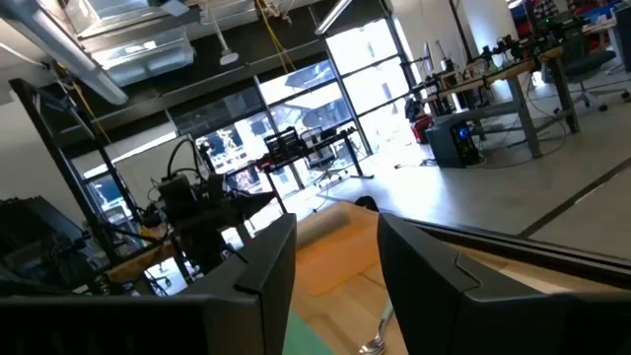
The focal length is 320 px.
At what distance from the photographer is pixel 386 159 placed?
5.011m

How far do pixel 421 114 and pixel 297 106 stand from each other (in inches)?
73.95

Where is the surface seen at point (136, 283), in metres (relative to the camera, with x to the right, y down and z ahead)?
(-0.895, 0.538, 1.606)

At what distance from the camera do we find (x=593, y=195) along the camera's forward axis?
1.940 meters

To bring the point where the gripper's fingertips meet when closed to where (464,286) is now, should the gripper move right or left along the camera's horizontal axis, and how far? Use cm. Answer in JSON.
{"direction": "right", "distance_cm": 1.8}

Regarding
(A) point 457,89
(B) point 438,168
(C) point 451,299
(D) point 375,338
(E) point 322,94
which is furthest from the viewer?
(E) point 322,94

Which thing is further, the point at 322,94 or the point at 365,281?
the point at 322,94

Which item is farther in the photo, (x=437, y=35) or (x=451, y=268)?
(x=437, y=35)

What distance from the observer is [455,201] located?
8.801ft

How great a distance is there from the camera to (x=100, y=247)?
1.841m

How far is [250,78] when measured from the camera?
4657 millimetres

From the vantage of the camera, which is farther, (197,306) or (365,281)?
(365,281)

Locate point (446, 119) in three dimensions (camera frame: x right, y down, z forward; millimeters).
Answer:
(1442, -622, 3509)

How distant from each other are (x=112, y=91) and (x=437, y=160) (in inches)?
150.88

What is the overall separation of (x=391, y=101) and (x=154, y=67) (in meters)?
3.432

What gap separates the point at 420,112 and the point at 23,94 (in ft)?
14.833

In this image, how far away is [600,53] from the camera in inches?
122.45

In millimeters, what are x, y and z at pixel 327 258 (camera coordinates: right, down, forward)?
(22, 136, 532)

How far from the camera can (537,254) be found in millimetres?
381

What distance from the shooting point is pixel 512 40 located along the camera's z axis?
2941 mm

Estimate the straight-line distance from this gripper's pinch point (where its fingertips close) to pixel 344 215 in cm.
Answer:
68.5

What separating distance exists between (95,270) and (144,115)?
3192mm

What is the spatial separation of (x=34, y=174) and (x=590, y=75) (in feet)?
19.958

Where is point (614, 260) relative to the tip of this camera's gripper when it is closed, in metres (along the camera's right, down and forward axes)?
(0.296, 0.068, 0.216)

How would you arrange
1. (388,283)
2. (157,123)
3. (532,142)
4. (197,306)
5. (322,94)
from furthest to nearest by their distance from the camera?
(322,94) > (157,123) > (532,142) > (388,283) > (197,306)

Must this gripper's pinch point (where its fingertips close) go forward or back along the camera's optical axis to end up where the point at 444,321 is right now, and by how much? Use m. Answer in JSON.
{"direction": "back", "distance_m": 0.045}

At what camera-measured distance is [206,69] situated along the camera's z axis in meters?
4.517
